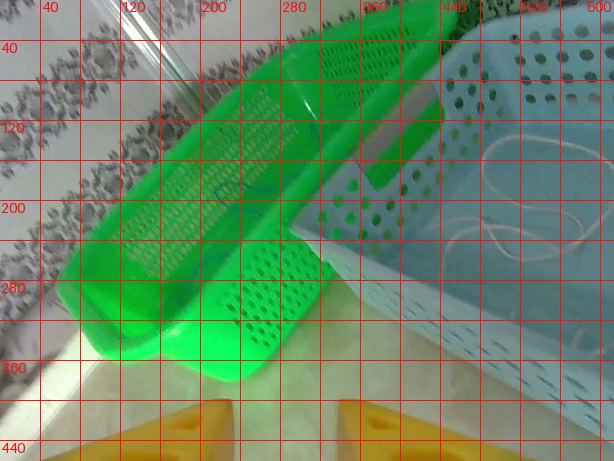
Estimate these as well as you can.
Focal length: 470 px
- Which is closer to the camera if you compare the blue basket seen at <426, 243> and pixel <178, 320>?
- pixel <178, 320>
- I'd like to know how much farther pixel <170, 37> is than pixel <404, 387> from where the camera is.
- 41.1 cm
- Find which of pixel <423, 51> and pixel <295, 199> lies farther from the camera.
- pixel <423, 51>
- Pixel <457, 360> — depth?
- 25.6 cm
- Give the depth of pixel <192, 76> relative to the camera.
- 70.9 cm
